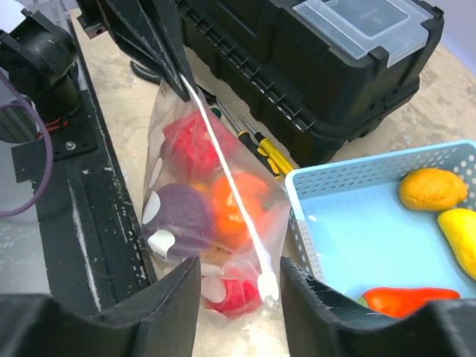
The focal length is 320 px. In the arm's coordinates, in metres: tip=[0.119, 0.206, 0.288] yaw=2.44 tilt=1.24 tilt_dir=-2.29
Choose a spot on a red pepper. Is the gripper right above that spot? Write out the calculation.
Red pepper: at (395, 301)
Spot straight below the gripper: (226, 317)
Error right in the image ≈ 0.204 m
Error up in the image ≈ 0.022 m
Image right, in the arm's axes = (cos(yaw), sin(yaw)) = (cos(2.44), sin(2.44)) = (-0.764, 0.645)
Image up, in the arm's axes = (-sin(yaw), cos(yaw)) = (-0.645, -0.764)
Move = error right × image right + error up × image up = 0.204 × (-0.764, 0.645) + 0.022 × (-0.645, -0.764) = (-0.170, 0.115) m
New position = tip + move = (0.119, 0.206) + (-0.170, 0.115) = (-0.051, 0.321) m
Distance to move = √((-0.170)² + 0.115²) = 0.205 m
Lined up (within 0.02 m)? 0.205 ≥ 0.02, so no
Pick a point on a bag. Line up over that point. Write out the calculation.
Bag: at (216, 224)
Spot straight below the gripper: (226, 317)
Error right in the image ≈ -0.012 m
Error up in the image ≈ 0.050 m
Image right, in the arm's axes = (cos(yaw), sin(yaw)) = (cos(2.44), sin(2.44)) = (-0.764, 0.645)
Image up, in the arm's axes = (-sin(yaw), cos(yaw)) = (-0.645, -0.764)
Move = error right × image right + error up × image up = -0.012 × (-0.764, 0.645) + 0.050 × (-0.645, -0.764) = (-0.023, -0.046) m
New position = tip + move = (0.119, 0.206) + (-0.023, -0.046) = (0.096, 0.160) m
Distance to move = √((-0.023)² + (-0.046)²) = 0.051 m
Already lined up (within 0.02 m)? 0.051 ≥ 0.02, so no
